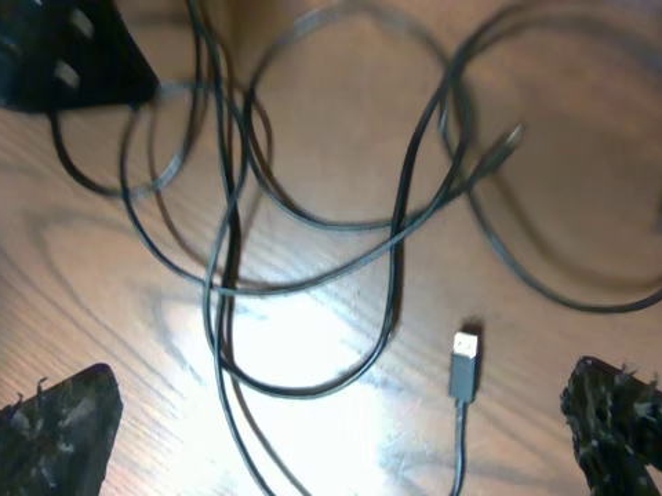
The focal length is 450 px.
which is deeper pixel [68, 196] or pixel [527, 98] Pixel [68, 196]
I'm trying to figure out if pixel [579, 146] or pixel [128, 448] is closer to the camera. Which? Pixel [579, 146]
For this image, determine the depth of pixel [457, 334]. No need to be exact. 25 centimeters
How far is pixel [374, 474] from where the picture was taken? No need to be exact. 27 centimeters
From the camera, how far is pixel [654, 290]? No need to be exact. 23 centimeters
